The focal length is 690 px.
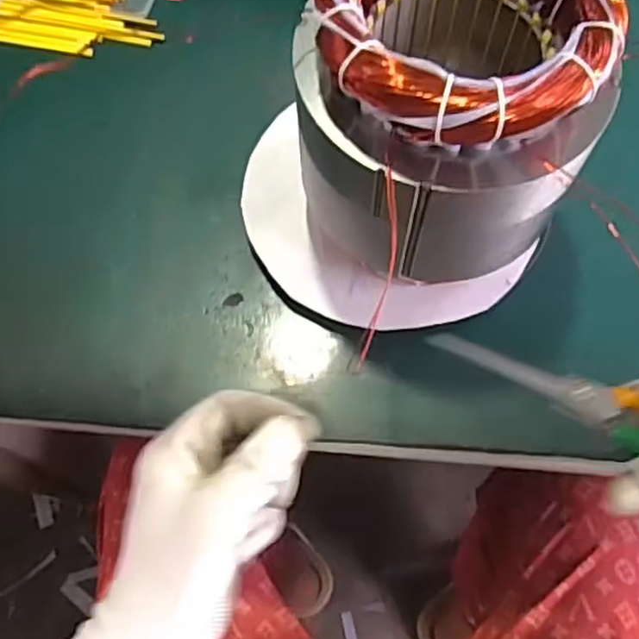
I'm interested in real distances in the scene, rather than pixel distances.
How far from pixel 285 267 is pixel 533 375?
0.575 ft

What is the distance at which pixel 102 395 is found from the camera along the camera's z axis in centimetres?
42.8

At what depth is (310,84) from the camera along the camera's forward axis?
1.044 feet

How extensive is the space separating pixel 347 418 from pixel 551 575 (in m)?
0.315

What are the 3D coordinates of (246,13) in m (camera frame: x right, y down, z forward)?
(-0.055, -0.235, 0.508)

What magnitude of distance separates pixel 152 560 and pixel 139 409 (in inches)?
5.32

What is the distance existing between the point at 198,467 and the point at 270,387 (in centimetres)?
10.8

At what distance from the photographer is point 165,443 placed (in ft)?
1.081

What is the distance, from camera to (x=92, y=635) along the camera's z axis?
0.313m

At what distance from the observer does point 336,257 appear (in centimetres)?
43.4

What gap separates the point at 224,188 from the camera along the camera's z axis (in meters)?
0.454

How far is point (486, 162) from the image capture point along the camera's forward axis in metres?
0.311

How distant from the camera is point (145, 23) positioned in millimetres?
518

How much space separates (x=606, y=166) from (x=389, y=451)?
0.946 feet

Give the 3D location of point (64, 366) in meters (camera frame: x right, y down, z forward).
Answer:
(-0.156, 0.027, 0.431)

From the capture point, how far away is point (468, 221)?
400mm

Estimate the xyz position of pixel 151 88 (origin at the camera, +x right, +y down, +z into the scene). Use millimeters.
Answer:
(-121, -169, 489)

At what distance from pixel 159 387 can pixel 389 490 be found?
762 millimetres
